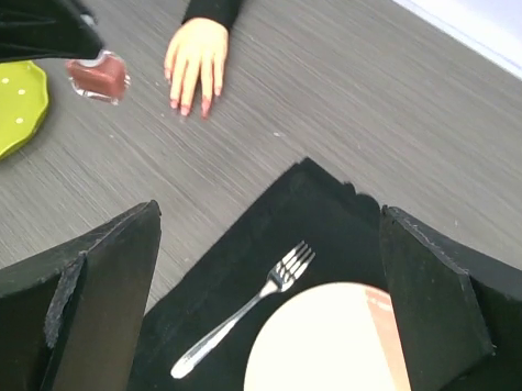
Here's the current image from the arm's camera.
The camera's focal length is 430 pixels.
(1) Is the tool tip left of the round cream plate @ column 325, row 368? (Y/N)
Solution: Y
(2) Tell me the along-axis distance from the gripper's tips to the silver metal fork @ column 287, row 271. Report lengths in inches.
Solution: Close to 5.5 in.
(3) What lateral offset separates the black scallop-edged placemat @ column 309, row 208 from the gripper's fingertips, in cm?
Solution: Estimate: 4.3 cm to the right.
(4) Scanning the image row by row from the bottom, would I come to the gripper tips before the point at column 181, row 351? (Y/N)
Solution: N.
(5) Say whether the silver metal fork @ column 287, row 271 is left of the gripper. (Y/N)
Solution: N
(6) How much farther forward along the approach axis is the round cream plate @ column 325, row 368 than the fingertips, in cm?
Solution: Approximately 3.9 cm.
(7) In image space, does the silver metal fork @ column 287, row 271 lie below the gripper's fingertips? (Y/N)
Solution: Y.
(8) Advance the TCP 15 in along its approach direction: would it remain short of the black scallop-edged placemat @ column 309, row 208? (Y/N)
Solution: N
